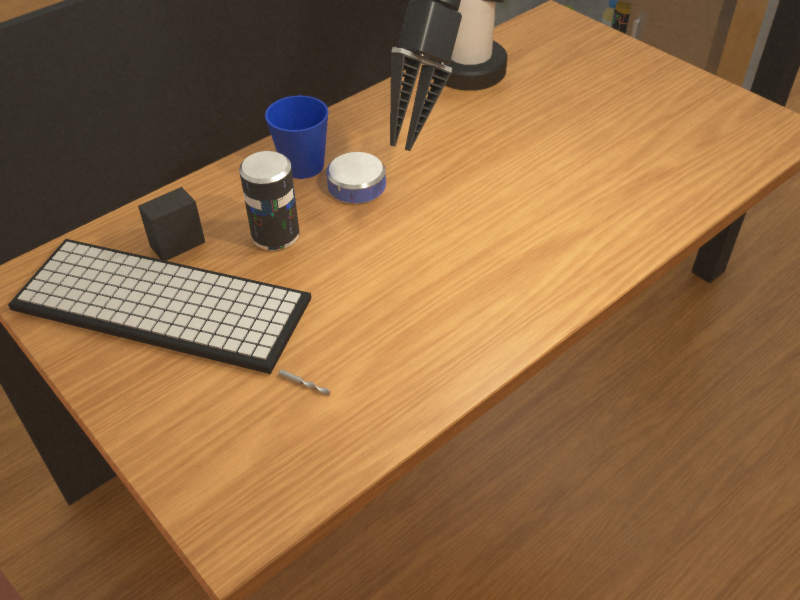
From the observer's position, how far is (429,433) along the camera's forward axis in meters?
0.941

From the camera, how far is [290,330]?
1.034 metres

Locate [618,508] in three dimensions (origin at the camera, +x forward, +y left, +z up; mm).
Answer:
(1911, -491, -468)

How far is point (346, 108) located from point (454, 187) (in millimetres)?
267

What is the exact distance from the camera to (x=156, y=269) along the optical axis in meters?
1.105

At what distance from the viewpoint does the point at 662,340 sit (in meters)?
2.257

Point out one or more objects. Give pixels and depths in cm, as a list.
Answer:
- cup (303,141): 120.2 cm

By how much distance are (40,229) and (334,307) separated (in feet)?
2.285

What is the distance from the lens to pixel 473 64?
1411 mm

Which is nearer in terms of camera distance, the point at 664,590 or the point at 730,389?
the point at 664,590

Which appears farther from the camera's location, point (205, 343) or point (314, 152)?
point (314, 152)

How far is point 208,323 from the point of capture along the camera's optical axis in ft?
3.403

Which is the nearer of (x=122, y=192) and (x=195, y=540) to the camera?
(x=195, y=540)

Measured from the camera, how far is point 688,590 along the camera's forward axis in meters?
1.776

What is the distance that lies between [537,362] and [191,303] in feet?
1.421

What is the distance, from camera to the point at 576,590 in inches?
70.03

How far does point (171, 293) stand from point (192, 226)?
0.355 feet

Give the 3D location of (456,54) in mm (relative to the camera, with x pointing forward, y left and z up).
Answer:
(1407, -93, 406)
